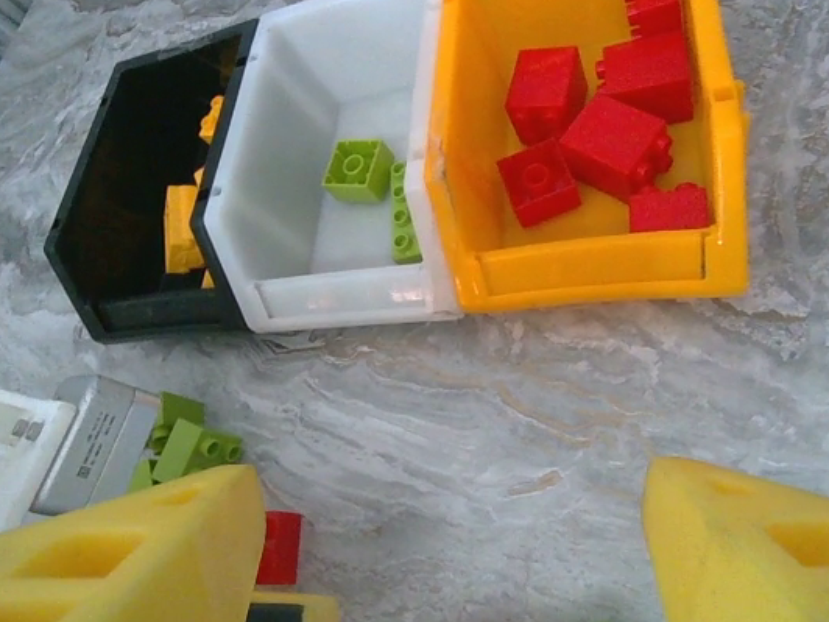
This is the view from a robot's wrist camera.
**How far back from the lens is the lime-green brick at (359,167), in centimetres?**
35.4 centimetres

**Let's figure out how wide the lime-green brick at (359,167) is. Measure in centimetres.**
3.7 centimetres

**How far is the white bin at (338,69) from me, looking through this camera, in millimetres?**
380 millimetres

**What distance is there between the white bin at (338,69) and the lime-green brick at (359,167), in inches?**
2.9 inches

